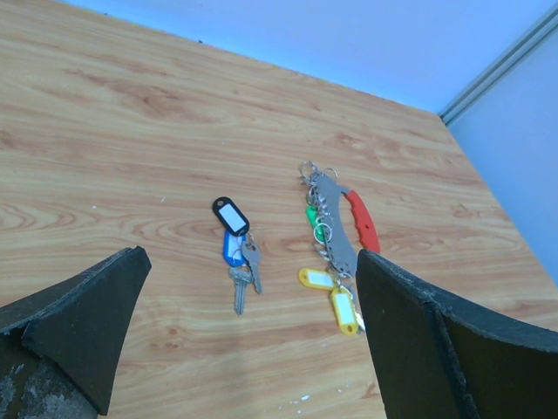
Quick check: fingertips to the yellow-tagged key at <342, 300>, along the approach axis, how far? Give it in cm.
9.4cm.

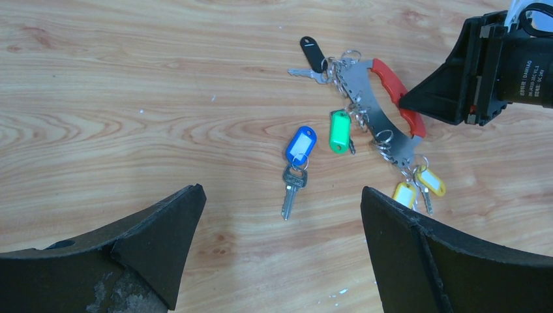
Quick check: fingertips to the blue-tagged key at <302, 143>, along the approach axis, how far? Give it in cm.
11.1cm.

